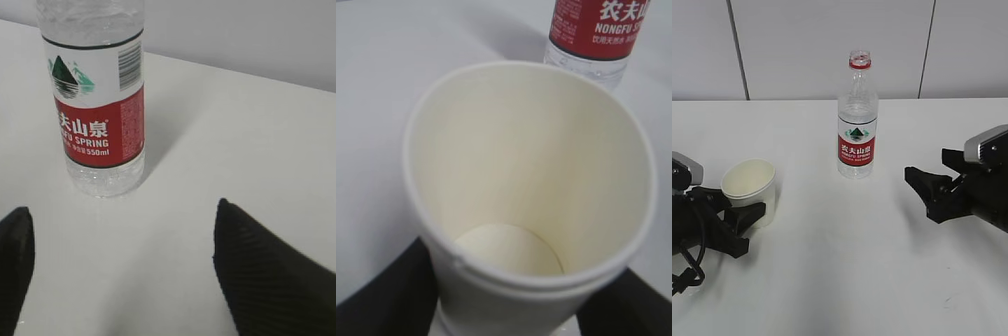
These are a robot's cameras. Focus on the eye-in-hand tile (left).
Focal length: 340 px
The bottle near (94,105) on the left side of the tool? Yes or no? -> yes
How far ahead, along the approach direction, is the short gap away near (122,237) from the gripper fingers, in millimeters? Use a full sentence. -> Moving straight along its axis, the tool tip reaches the level of the short gap away near (122,237) after 101mm.
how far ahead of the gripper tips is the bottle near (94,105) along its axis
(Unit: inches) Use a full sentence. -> Counting only the direction the gripper points, the bottle near (94,105) is ahead of the jaw tips by 4.6in.
